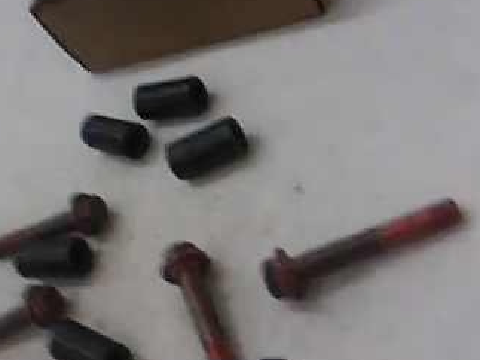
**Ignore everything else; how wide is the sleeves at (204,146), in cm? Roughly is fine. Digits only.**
2

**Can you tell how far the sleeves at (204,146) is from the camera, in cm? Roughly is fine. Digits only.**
33

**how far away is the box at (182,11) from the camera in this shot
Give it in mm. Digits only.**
364

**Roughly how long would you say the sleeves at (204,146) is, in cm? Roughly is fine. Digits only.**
4

